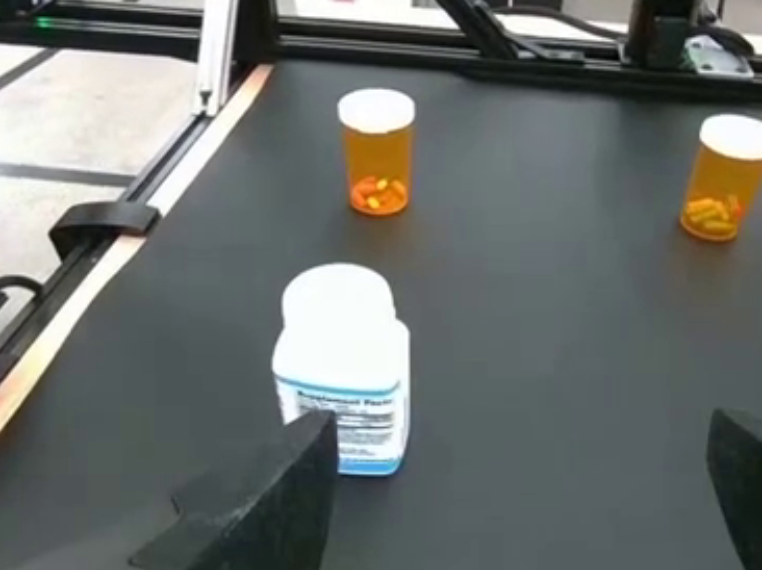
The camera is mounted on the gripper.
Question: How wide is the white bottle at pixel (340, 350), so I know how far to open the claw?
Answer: 5.0 cm

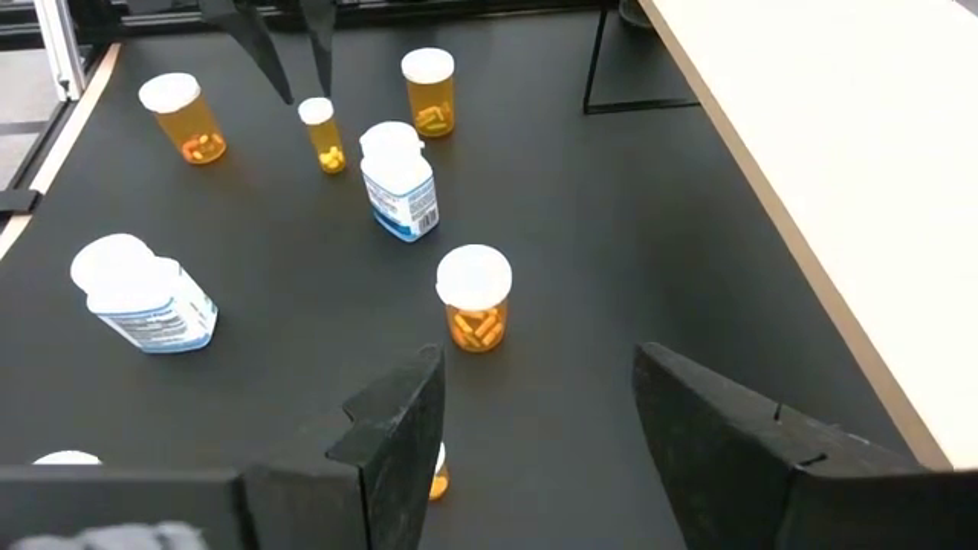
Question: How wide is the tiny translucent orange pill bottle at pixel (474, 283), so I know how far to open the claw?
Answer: 3.8 cm

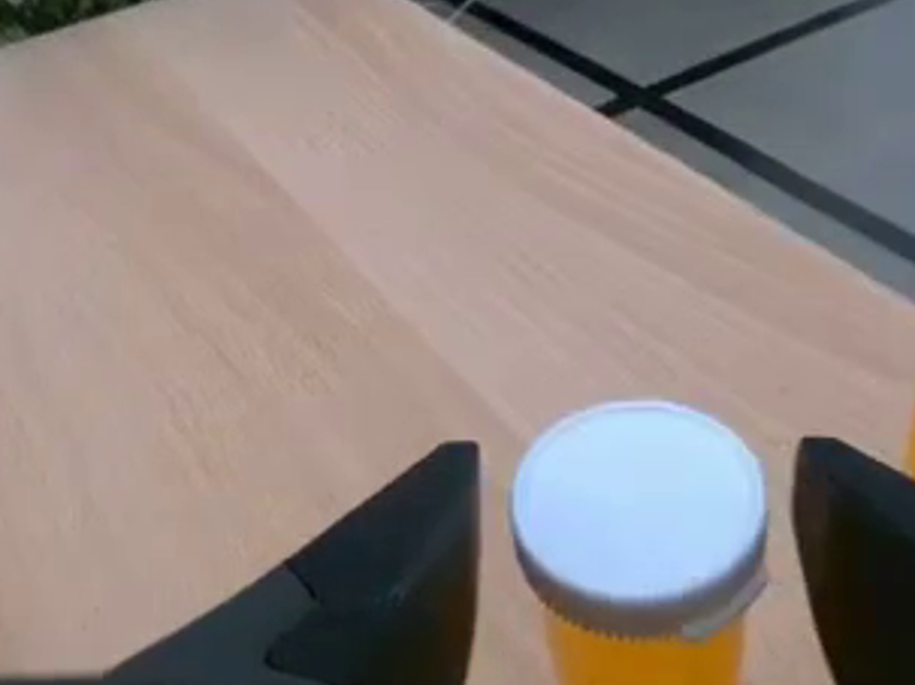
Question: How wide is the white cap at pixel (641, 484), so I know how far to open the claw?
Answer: 2.5 cm

